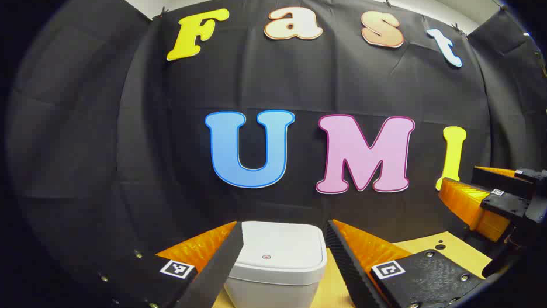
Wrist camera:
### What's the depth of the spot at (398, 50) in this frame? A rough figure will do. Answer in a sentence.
Measured from the camera, the spot at (398, 50) is 52 centimeters away.

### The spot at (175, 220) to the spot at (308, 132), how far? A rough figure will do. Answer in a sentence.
The segment joining the spot at (175, 220) and the spot at (308, 132) has a length of 75 centimeters.

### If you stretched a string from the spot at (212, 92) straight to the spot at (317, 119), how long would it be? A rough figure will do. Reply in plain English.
Straight-line distance, the spot at (212, 92) to the spot at (317, 119): 40 centimeters.

